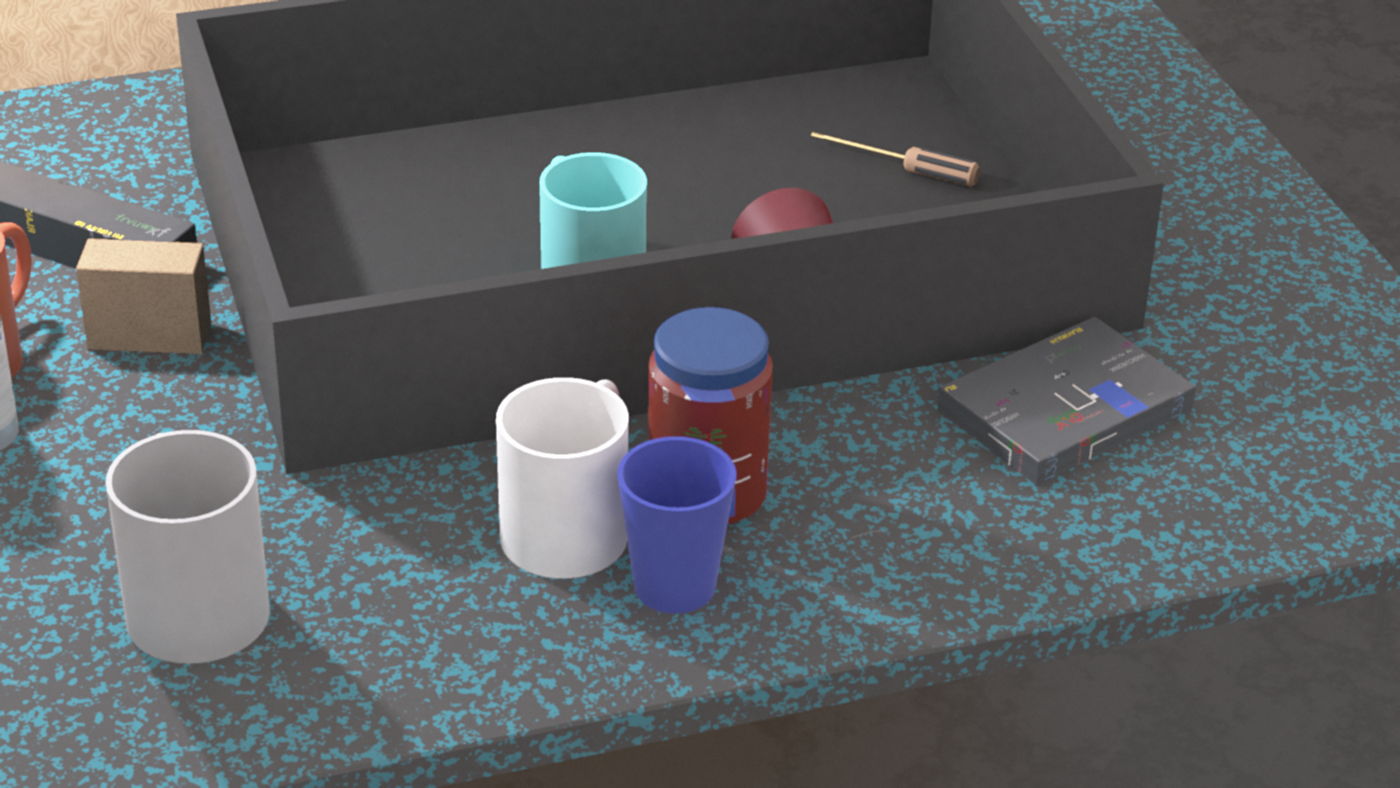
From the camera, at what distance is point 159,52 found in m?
2.338

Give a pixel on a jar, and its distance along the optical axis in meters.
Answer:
(716, 393), 1.681 meters

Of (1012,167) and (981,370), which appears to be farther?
(1012,167)

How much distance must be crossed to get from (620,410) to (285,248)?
398 millimetres

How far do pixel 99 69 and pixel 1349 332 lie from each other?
1062 mm

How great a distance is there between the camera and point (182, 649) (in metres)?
1.632

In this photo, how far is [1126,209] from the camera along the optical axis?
186.0 cm

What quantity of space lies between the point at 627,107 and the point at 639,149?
6.2 centimetres

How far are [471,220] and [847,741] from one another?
88.1cm

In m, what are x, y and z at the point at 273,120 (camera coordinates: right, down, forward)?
(-0.319, -0.204, 2.075)

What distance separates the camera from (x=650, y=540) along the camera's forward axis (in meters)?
1.642

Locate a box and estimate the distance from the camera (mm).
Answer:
(144, 296), 1856 mm

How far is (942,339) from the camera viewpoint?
6.166 feet

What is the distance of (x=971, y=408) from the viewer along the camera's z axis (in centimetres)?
181.7

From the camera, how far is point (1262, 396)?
1868 mm

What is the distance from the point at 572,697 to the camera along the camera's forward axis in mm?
1621

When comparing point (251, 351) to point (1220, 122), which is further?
point (1220, 122)

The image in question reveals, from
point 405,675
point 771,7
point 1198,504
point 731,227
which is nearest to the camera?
point 405,675

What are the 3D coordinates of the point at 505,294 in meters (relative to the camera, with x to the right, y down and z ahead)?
(-0.123, -0.063, 1.749)
